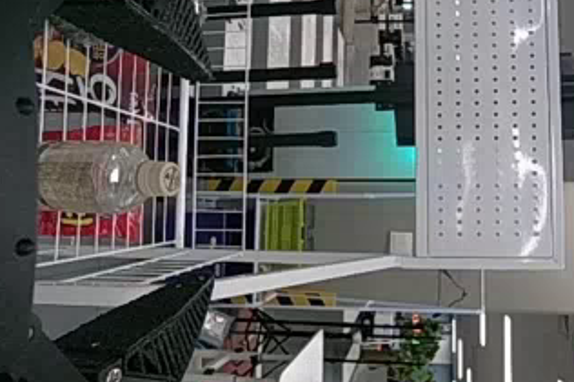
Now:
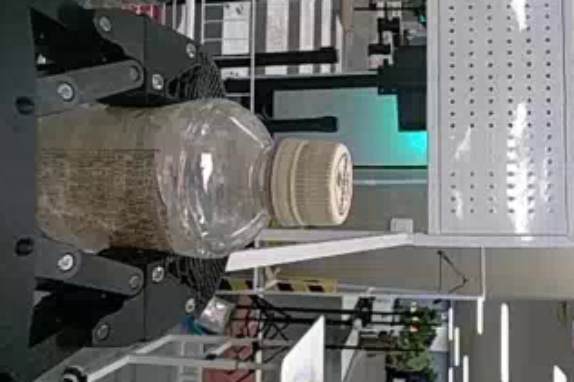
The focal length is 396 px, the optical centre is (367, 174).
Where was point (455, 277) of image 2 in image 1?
[454, 291]
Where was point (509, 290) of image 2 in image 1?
[508, 304]
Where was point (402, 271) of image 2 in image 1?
[401, 285]
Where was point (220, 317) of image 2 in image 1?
[220, 330]
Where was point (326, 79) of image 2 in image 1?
[324, 95]
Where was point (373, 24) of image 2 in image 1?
[374, 36]
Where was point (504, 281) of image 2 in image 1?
[503, 295]
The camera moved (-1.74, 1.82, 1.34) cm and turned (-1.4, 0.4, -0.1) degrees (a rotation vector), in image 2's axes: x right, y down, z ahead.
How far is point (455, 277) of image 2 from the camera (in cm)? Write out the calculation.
Same point in image 1: (454, 291)
Lens distortion: small
Corrected for the turn = (454, 291) rotated by (1.4, -0.4, 0.1) degrees = (450, 281)
Parallax in x = 450 - 455 = -5 px, too small to triangulate
Depth ≈ 199.8 cm
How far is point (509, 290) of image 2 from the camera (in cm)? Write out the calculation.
Same point in image 1: (508, 304)
Lens distortion: small
Corrected for the turn = (508, 304) rotated by (1.4, -0.4, 0.1) degrees = (504, 293)
Parallax in x = 504 - 509 = -5 px, too small to triangulate
Depth ≈ 202.7 cm
